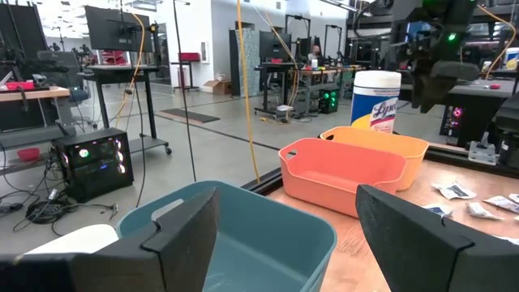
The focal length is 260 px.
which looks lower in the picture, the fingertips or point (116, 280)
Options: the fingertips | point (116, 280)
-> point (116, 280)
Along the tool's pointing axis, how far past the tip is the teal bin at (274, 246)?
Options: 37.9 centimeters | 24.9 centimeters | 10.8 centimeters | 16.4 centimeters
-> 16.4 centimeters
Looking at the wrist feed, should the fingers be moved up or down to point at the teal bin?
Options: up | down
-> down
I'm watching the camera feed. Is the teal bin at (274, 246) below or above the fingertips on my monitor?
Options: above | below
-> below
